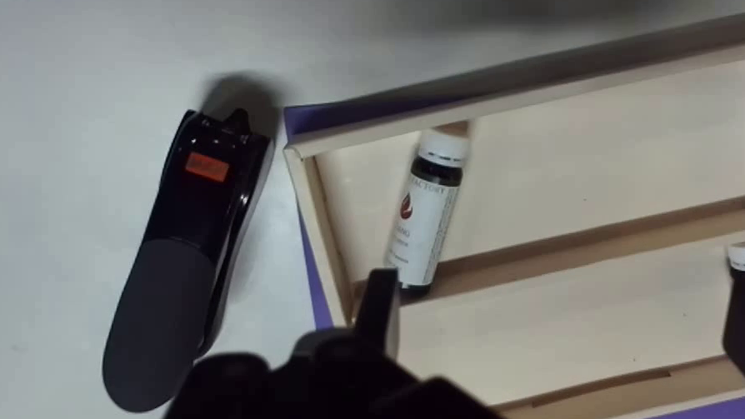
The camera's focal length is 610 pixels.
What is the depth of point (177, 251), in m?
0.23
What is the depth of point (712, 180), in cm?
31.2
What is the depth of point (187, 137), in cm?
23.9
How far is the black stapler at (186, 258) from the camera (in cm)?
25.8
